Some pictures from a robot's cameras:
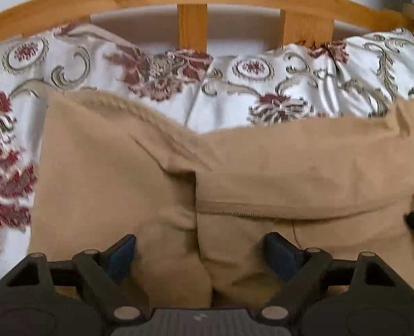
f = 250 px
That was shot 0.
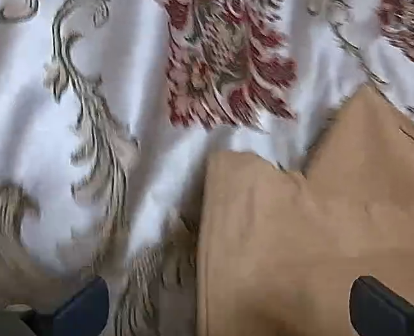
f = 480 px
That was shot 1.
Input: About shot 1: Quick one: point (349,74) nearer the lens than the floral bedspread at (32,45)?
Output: no
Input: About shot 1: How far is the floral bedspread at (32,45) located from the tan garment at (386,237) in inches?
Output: 9.3 inches
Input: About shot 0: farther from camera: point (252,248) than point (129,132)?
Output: no
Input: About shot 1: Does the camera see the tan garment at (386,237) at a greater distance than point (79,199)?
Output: yes
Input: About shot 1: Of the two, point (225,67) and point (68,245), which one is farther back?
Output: point (225,67)
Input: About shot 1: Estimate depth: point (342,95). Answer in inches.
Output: 15.3 inches
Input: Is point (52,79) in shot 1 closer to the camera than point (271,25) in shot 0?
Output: yes
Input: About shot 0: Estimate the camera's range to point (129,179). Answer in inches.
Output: 6.3 inches
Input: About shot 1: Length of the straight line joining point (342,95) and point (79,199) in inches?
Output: 10.4 inches
